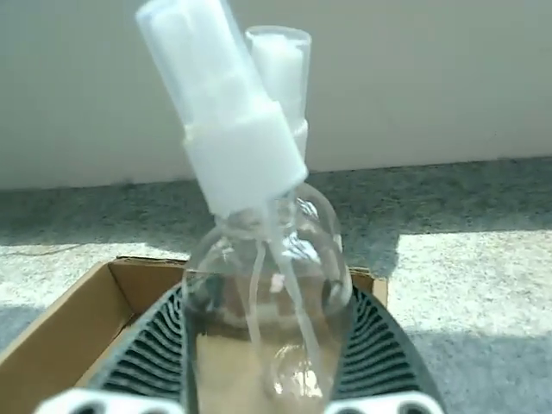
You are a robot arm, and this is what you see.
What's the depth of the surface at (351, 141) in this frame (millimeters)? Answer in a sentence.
The surface at (351, 141) is at a depth of 348 millimeters.
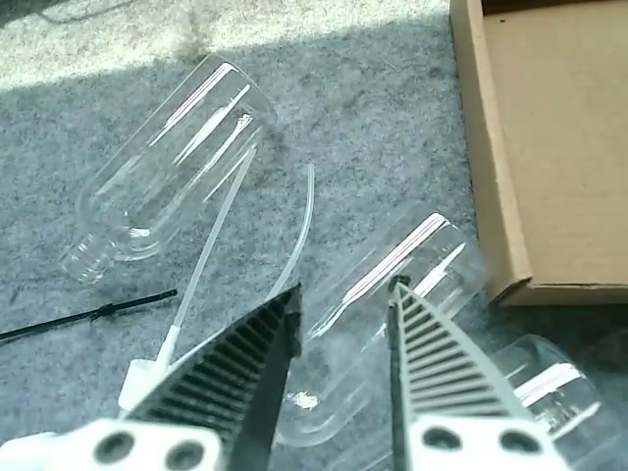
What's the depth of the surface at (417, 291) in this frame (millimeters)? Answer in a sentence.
The surface at (417, 291) is at a depth of 181 millimeters.
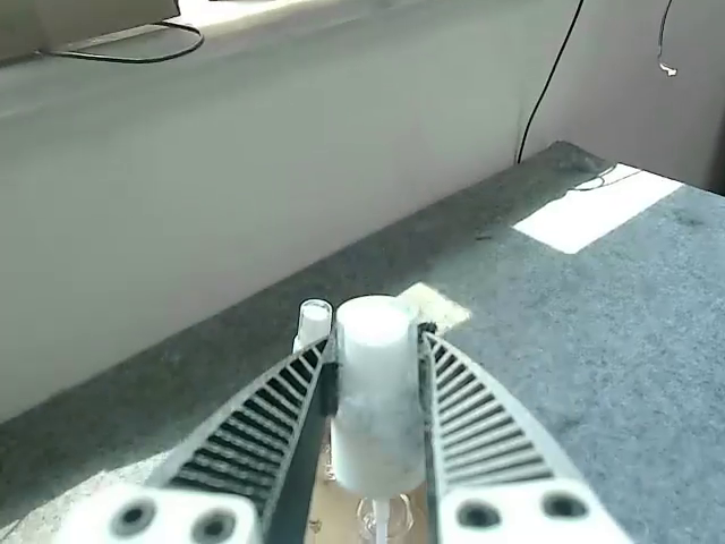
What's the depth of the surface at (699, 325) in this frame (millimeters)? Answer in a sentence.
The surface at (699, 325) is at a depth of 430 millimeters.
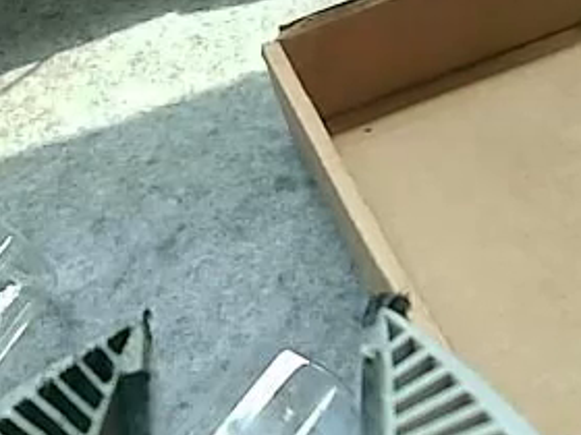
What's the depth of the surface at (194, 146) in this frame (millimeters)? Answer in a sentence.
The surface at (194, 146) is at a depth of 327 millimeters.
